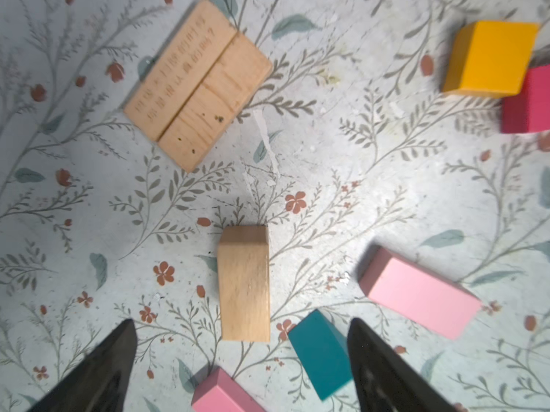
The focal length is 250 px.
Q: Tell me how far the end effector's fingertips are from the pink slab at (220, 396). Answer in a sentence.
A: From the fingertips, the distance to the pink slab at (220, 396) comes to 12.1 cm.
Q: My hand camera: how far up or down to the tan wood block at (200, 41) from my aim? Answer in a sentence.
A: The gripper-frame vertical offset from the gripper line to the tan wood block at (200, 41) comes out to 9.6 cm up.
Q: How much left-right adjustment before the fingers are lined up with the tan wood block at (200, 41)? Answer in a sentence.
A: Measured left/right from the fingertips, the tan wood block at (200, 41) sits 2.0 cm left.
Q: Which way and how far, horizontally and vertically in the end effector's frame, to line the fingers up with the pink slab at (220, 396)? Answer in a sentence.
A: The sideways and vertical offset from the gripper's axis to the pink slab at (220, 396) is 1.4 cm left and 11.4 cm down.
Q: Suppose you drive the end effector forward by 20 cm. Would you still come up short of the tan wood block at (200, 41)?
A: No.
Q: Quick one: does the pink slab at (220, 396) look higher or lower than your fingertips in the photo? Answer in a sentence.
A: The pink slab at (220, 396) is lower in the photo.
